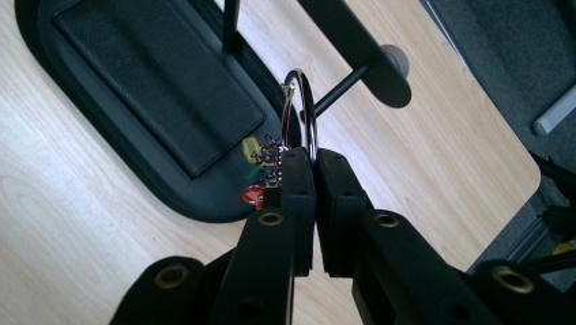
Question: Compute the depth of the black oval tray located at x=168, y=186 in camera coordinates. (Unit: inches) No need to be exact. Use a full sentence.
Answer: The black oval tray located at x=168, y=186 has a depth from the camera of 11 in.

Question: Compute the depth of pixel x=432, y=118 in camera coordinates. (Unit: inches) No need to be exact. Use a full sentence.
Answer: Pixel x=432, y=118 has a depth from the camera of 14 in.

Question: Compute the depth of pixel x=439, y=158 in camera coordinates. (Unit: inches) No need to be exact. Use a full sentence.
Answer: Pixel x=439, y=158 has a depth from the camera of 14 in.

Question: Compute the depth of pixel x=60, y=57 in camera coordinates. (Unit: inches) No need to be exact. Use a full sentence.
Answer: Pixel x=60, y=57 has a depth from the camera of 11 in.

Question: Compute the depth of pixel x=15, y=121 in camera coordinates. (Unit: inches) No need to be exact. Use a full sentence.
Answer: Pixel x=15, y=121 has a depth from the camera of 10 in.

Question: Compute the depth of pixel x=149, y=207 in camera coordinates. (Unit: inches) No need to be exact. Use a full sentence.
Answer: Pixel x=149, y=207 has a depth from the camera of 11 in.

